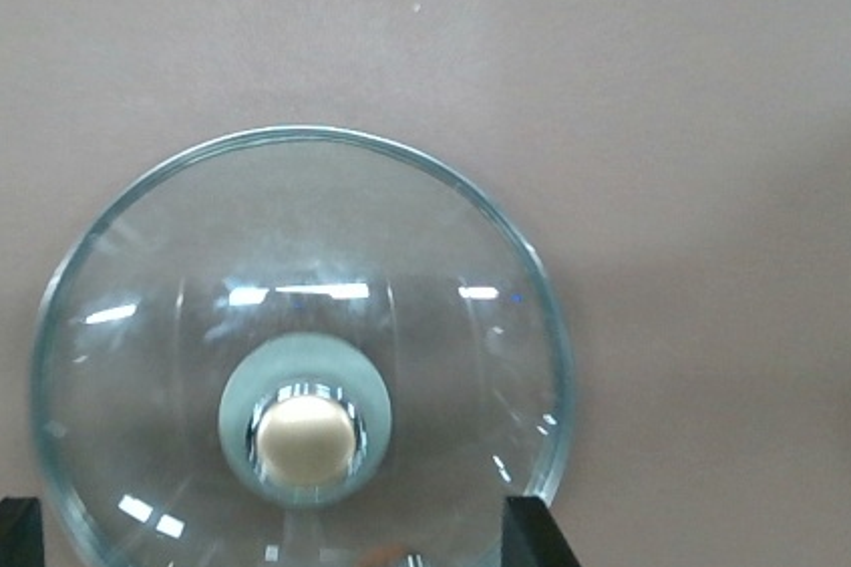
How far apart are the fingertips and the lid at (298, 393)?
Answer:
143 mm
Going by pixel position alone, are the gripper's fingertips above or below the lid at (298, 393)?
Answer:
below
